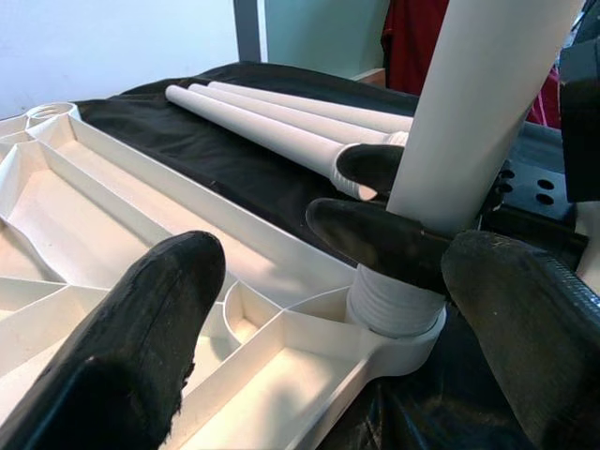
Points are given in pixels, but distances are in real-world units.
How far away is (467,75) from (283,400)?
0.510 ft

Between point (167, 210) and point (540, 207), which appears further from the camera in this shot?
point (167, 210)

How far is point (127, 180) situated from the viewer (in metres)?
0.338

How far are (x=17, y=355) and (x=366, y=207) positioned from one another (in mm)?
207

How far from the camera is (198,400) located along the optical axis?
0.172m

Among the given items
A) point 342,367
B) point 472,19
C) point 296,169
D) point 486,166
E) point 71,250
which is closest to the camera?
point 472,19

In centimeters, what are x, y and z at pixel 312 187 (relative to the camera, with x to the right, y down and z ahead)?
(0.6, -3.5, 35.1)

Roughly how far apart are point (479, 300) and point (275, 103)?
0.440m

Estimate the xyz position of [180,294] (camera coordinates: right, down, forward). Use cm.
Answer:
(-2.5, 1.4, 7.5)

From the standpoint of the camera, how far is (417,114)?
13.9cm

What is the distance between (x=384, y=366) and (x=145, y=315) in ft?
0.525

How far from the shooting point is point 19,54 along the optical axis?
537 millimetres

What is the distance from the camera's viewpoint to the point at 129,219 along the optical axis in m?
0.290

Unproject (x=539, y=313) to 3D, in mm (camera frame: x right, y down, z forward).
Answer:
(41, 15, 66)

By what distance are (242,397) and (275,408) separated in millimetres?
16

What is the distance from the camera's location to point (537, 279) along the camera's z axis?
0.222 ft

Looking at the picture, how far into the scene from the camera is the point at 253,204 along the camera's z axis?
1.038 ft

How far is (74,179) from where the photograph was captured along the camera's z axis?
339 millimetres

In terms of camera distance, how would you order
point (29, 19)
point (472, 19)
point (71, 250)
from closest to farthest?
point (472, 19)
point (71, 250)
point (29, 19)

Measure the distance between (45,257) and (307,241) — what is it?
7.25 inches

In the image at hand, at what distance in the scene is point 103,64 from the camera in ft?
2.071

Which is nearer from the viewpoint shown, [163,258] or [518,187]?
[163,258]

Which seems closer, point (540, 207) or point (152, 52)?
point (540, 207)
